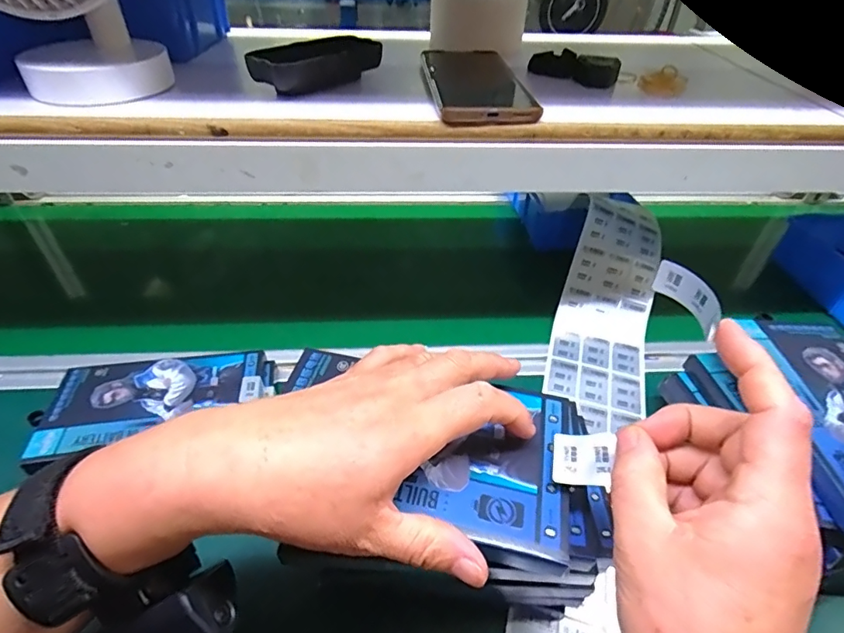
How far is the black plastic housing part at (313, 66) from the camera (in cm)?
40.0
